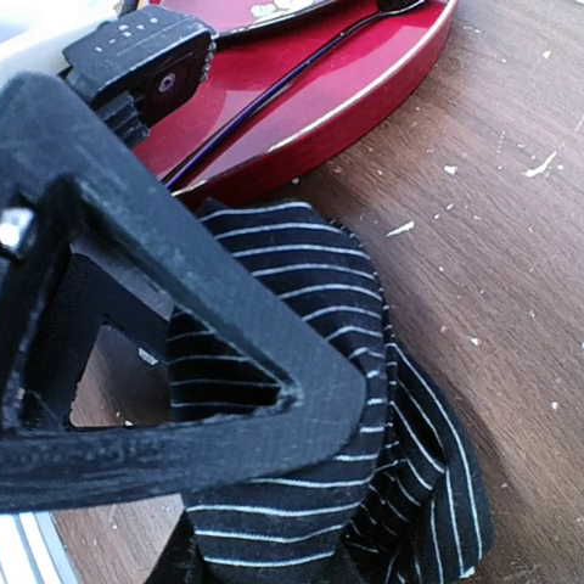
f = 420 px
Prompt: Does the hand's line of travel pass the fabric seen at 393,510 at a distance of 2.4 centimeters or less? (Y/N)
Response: N

